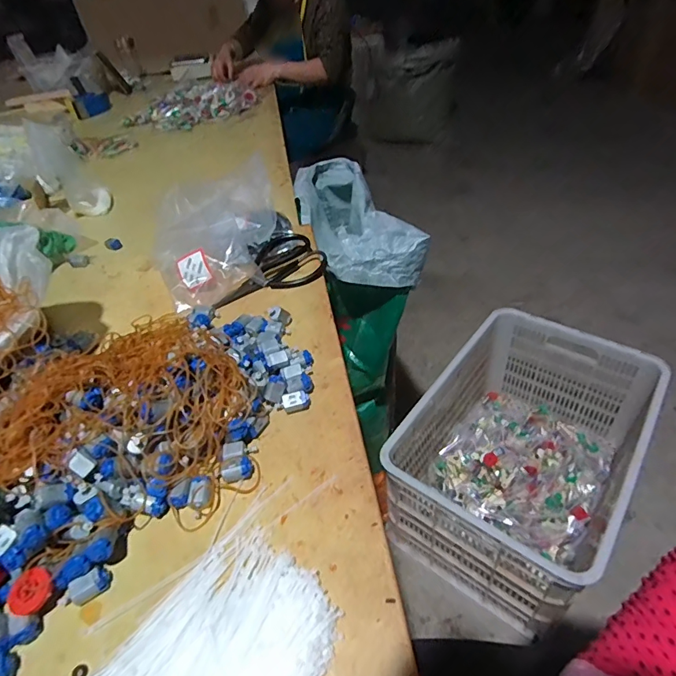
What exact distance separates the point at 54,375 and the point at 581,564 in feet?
3.403

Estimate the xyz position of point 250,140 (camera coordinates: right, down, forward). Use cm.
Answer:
(-24.3, -54.7, 124.8)

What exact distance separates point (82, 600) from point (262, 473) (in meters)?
0.166

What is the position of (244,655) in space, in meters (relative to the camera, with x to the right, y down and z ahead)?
(-0.063, 0.215, 0.305)

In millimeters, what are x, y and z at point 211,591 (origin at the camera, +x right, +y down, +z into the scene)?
(-97, 196, 349)

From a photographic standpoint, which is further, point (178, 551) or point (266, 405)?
point (266, 405)

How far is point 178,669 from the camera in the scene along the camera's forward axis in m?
0.309

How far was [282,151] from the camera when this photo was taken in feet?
3.554

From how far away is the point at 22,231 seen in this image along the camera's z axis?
0.509m

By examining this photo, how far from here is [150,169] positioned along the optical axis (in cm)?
121.6

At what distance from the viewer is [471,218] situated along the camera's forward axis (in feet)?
7.021

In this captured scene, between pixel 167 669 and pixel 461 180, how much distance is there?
222.9cm

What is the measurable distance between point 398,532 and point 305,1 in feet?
5.810

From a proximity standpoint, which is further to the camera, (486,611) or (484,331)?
(484,331)

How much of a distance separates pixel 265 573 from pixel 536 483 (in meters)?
0.857

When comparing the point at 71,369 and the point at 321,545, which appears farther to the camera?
the point at 71,369

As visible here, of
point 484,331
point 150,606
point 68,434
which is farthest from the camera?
point 484,331

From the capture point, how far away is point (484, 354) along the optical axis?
1204 millimetres

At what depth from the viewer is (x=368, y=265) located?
67.8 cm

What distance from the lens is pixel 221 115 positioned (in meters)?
1.329

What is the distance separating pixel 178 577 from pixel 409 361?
1200 millimetres

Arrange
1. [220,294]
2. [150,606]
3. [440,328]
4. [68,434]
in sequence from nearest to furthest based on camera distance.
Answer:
[150,606] → [68,434] → [220,294] → [440,328]

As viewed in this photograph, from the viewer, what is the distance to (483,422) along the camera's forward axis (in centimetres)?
122.3
